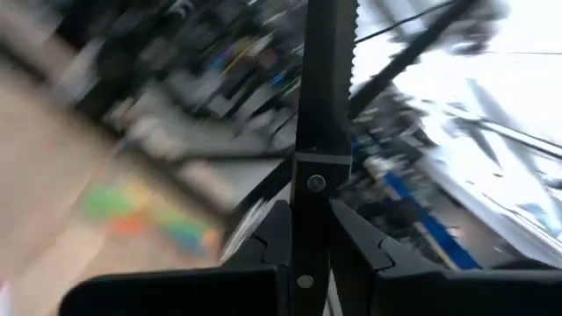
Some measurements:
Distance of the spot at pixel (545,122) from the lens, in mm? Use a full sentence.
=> In this image, the depth of the spot at pixel (545,122) is roughly 2668 mm.
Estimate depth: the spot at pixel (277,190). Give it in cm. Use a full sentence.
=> The spot at pixel (277,190) is at a depth of 61.2 cm.
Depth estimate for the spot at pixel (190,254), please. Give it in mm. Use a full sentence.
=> The spot at pixel (190,254) has a depth from the camera of 501 mm.
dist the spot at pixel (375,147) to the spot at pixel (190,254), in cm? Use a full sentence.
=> The spot at pixel (190,254) lies at a distance from the spot at pixel (375,147) of about 473.8 cm.
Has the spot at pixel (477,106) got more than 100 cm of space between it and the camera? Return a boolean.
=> true
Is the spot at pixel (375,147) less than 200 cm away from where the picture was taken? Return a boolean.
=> false
